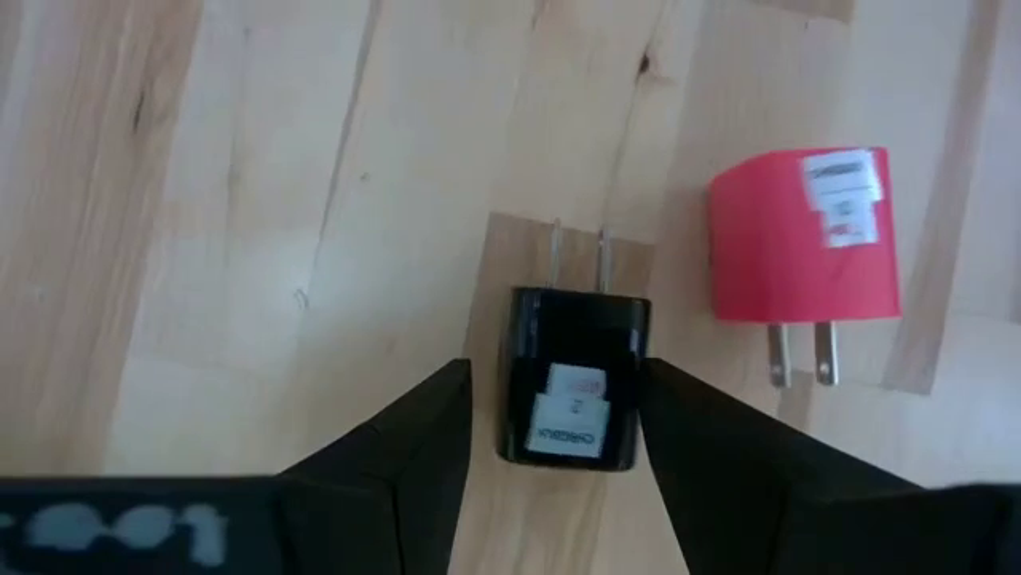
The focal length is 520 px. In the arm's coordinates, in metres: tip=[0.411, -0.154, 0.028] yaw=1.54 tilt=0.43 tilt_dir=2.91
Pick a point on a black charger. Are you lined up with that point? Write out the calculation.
Black charger: at (579, 376)
Spot straight below the gripper: (559, 381)
Offset right in the picture ~ 0.005 m
Offset up in the picture ~ 0.001 m
Picture right, in the arm's axes = (cos(yaw), sin(yaw)) = (cos(1.54), sin(1.54)) = (0.031, 1.000)
Picture up, in the arm's axes = (-sin(yaw), cos(yaw)) = (-1.000, 0.031)
Move = offset right * picture right + offset up * picture up = 0.005 * (0.031, 1.000) + 0.001 * (-1.000, 0.031) = (-0.001, 0.005) m
Goal = tip + move = (0.411, -0.154) + (-0.001, 0.005) = (0.410, -0.149) m
Length of the move = sqrt((-0.001)**2 + 0.005**2) = 0.005 m
Lined up (within 0.02 m)? 0.005 < 0.02, so yes
